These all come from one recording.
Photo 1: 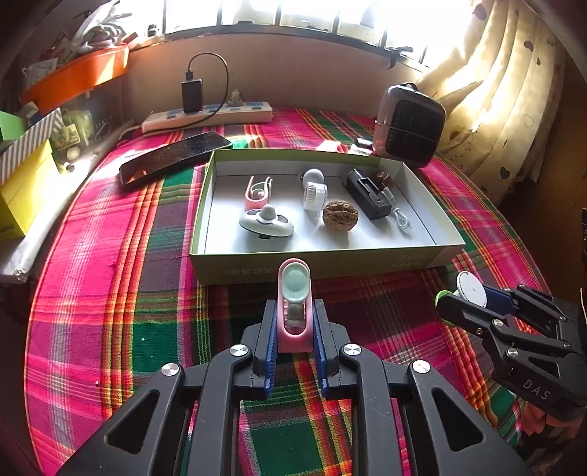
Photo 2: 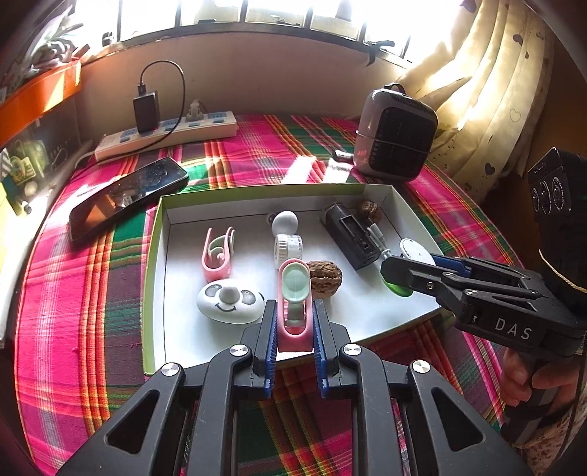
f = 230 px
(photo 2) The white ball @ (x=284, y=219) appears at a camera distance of 187 millimetres.
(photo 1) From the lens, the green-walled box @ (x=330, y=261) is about 152 millimetres away.
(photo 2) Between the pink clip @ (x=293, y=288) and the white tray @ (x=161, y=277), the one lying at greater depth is the white tray.
